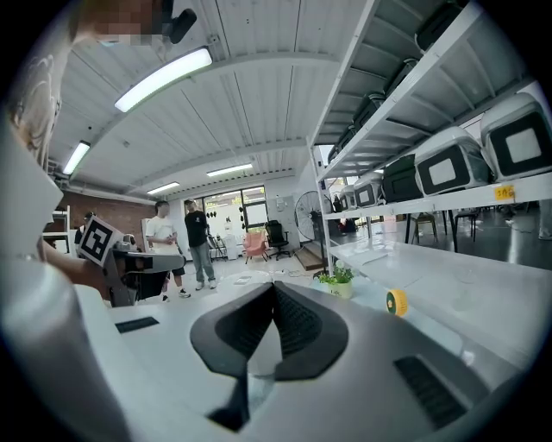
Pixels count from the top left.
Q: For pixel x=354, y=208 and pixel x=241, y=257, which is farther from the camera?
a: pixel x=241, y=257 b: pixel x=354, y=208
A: a
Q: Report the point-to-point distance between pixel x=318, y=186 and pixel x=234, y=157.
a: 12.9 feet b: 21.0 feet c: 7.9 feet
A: c
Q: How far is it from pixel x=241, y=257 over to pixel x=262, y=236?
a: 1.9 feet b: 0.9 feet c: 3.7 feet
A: c
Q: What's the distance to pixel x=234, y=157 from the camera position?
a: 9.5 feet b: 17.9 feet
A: a
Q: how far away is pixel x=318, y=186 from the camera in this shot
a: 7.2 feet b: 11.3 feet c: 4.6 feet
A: c
